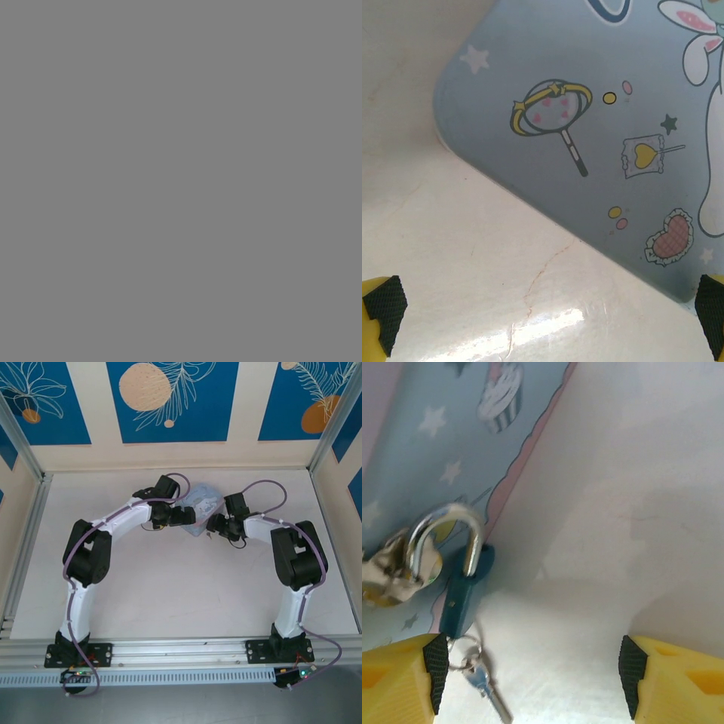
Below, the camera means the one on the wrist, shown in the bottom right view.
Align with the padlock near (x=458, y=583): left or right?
left
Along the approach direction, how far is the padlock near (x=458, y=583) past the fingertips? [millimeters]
15mm
